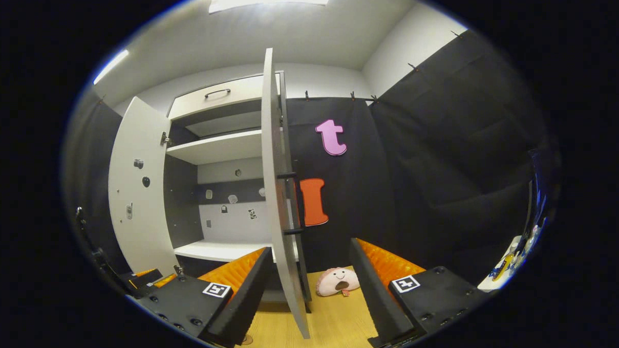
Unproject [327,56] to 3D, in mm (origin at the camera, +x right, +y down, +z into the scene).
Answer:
(270, -1873, 1715)

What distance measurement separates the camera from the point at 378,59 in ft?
4.829

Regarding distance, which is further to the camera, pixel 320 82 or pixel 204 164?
pixel 320 82

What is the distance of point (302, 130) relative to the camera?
1032 millimetres

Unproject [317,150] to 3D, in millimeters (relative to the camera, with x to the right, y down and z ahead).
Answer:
(52, -165, 1011)

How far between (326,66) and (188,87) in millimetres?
2032

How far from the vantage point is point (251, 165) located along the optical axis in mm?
752

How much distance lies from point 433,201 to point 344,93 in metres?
1.651

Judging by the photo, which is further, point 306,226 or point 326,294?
point 306,226

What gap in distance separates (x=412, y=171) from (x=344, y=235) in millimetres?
614

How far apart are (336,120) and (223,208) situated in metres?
0.940

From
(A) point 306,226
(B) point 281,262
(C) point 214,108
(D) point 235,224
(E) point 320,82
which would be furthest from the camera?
(E) point 320,82

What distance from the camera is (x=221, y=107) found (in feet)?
1.690

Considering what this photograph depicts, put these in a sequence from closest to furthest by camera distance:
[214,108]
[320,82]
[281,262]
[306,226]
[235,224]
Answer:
[281,262], [214,108], [235,224], [306,226], [320,82]

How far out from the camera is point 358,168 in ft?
3.306

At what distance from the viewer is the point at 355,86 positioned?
1.782m

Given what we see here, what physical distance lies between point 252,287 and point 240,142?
545 mm

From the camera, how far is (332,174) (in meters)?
0.990

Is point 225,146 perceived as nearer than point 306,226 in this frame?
Yes

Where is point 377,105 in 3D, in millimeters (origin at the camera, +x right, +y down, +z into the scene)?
(539, -615, 1108)

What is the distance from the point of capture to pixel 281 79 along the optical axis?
53.0 cm

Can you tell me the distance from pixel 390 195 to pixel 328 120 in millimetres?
709

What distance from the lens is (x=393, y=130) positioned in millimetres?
989
